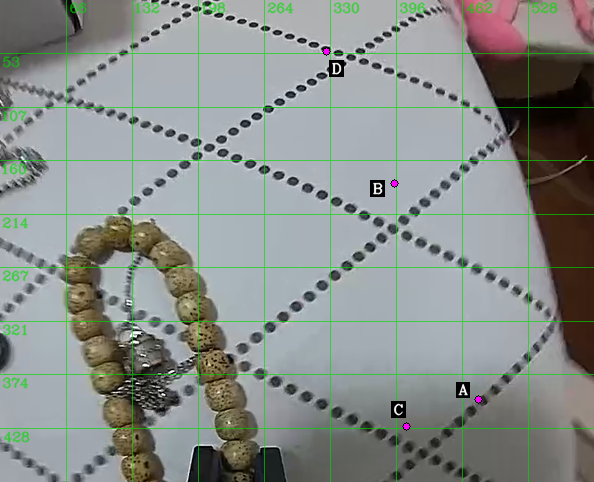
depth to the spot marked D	16.8 centimetres
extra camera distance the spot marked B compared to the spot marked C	2.4 centimetres
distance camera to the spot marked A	13.1 centimetres
